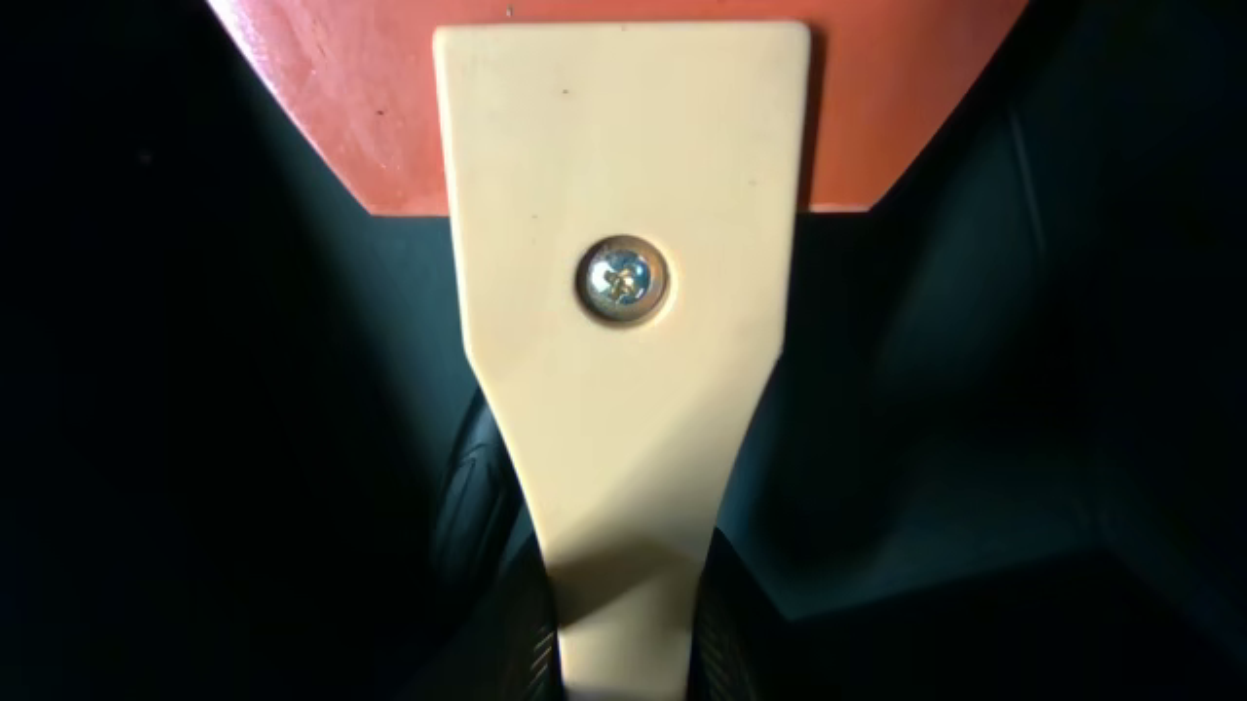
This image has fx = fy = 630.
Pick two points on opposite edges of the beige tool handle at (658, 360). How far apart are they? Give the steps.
Actual size ≈ 3.0 cm
Edges: (471, 362), (773, 359)
Size in the image = sqrt((773 - 471)^2 + (362 - 359)^2) = 302 px
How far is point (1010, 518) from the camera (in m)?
0.15
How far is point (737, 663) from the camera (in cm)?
6.1
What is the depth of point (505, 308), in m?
0.06
